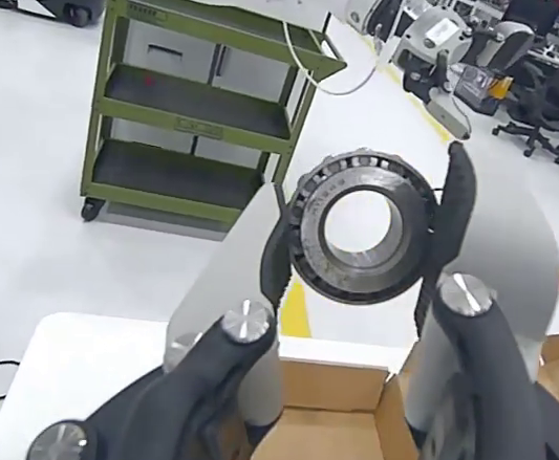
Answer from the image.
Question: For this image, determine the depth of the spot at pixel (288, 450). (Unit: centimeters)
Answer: 61

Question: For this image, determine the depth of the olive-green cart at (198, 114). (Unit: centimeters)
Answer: 158

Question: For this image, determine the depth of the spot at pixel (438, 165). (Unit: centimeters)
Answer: 279

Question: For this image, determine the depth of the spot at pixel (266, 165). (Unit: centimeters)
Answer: 192

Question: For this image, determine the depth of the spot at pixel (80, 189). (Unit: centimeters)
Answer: 182

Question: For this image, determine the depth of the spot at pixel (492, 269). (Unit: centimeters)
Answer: 9

